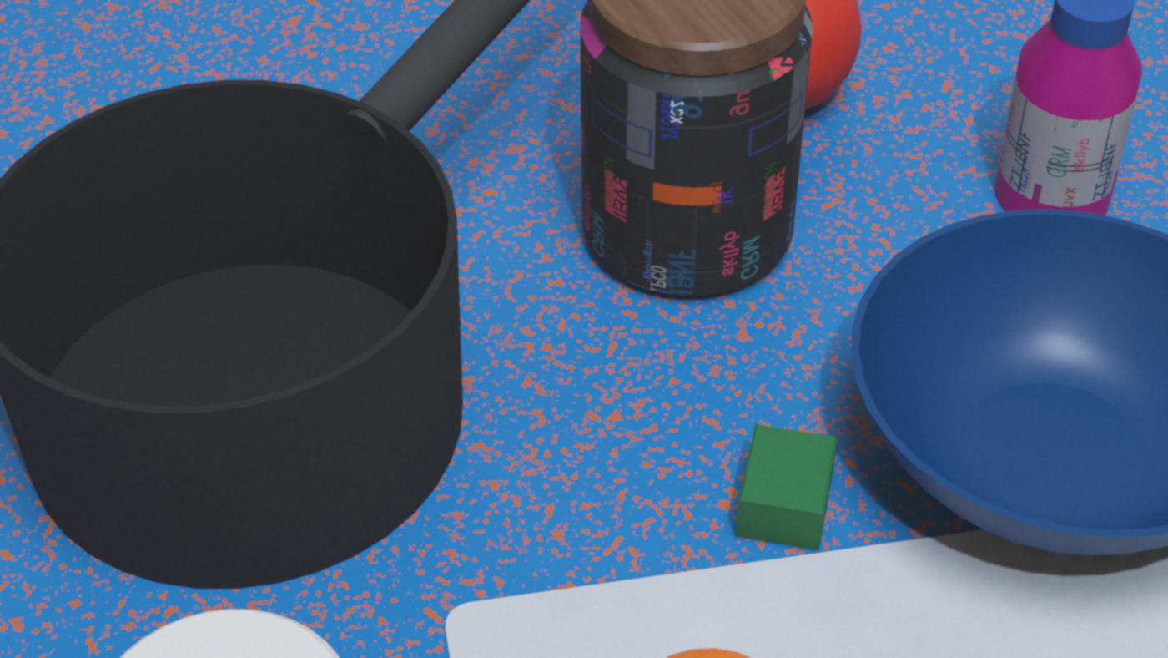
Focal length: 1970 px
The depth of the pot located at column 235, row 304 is 79 centimeters.
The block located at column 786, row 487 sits 70 centimeters from the camera.
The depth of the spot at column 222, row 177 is 77 centimeters.
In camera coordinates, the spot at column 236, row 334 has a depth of 78 centimeters.
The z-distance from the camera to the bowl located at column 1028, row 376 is 76 centimeters.
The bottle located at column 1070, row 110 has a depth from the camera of 78 centimeters.
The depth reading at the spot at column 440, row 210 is 71 centimeters.
